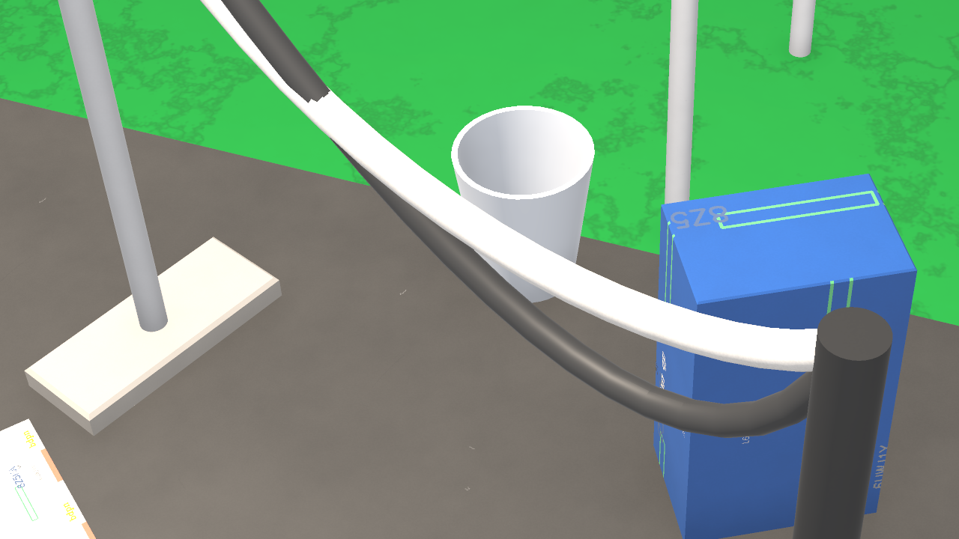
Query: Report the depth value at the box @ <777, 284>. [cm] Just the number.
Result: 72.1
Query: Report the depth difference of pixel <288, 156> with respect to the cup @ <527, 167>. [cm] Just the number.
Result: 132.2
Query: How far does pixel <159, 190> lie from the point of view of this shot in cm? Just the number.
Result: 101.3
Query: What depth does the camera see pixel <240, 269> at in cm? Just the number.
Result: 94.4
Query: Tell which is farther away: pixel <302, 67> or pixel <825, 141>.
Result: pixel <825, 141>
